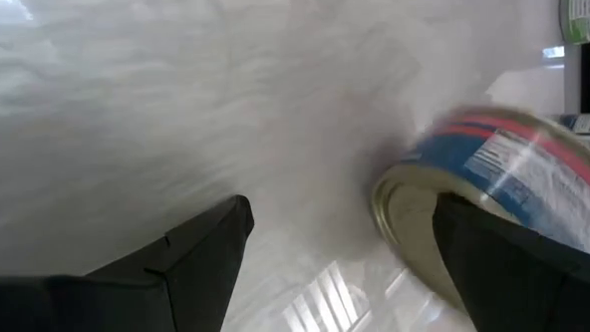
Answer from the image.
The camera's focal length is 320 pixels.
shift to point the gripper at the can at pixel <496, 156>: right: 50 millimeters, up: 20 millimeters
